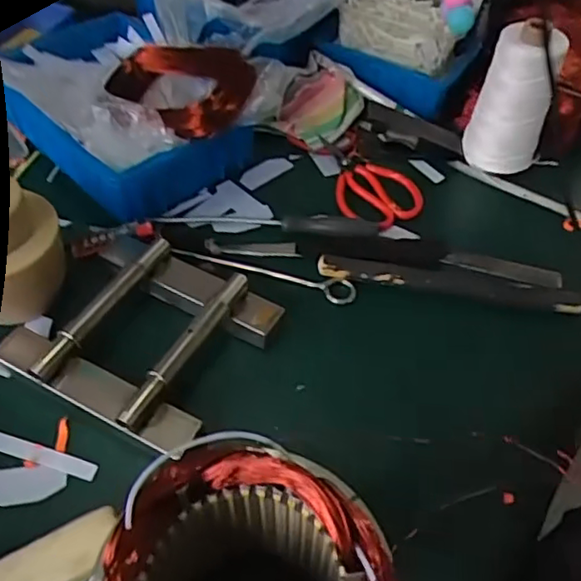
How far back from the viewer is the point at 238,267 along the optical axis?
24.92 inches

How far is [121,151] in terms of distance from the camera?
60.5 centimetres

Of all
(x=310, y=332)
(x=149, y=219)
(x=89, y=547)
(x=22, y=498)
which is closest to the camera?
(x=89, y=547)

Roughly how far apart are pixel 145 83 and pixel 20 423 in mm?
393

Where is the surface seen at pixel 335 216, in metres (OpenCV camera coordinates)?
(0.050, -0.082, 0.678)

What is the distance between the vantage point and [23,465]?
1.625 feet

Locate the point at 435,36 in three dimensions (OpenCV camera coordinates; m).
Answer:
(0.172, -0.301, 0.733)

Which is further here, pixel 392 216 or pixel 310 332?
pixel 392 216

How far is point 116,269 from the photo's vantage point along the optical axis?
23.68 inches

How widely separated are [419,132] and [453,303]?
0.749ft

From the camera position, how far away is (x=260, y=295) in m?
0.595

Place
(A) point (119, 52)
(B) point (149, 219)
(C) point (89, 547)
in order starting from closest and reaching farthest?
1. (C) point (89, 547)
2. (B) point (149, 219)
3. (A) point (119, 52)

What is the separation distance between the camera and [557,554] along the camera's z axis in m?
0.408

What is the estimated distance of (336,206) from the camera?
27.19 inches

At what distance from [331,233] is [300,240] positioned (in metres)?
0.033

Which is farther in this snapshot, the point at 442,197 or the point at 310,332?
the point at 442,197

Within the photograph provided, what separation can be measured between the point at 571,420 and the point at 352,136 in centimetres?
40.0

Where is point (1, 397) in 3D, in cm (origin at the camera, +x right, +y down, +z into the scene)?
(-24.0, 8.9, 51.4)

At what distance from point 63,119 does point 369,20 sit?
0.373m

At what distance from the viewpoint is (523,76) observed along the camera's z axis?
2.152 ft

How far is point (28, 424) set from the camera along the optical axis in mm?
518

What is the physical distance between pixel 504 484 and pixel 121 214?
1.462 feet

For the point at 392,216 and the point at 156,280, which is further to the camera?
the point at 392,216
